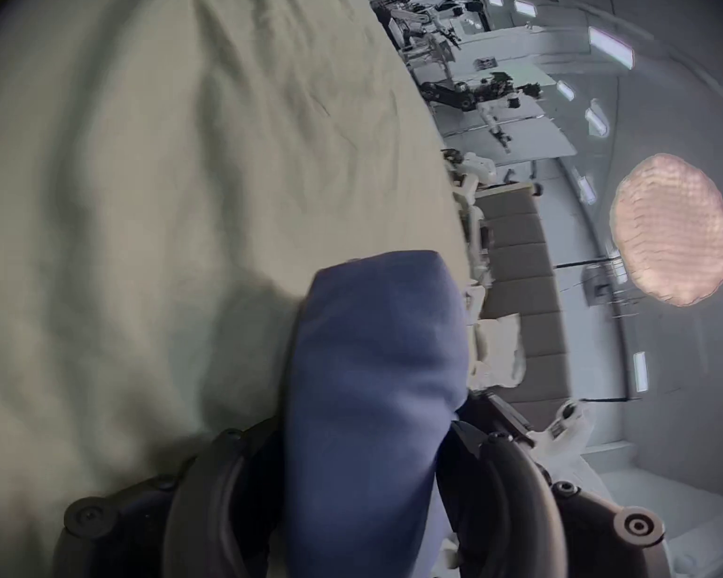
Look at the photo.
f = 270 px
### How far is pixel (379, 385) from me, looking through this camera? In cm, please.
7.7cm

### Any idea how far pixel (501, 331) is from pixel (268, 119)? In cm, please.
96.2cm

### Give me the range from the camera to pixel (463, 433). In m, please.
0.082m

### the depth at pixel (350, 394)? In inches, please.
3.0in

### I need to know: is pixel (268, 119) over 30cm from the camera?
No

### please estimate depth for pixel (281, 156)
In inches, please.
4.5in

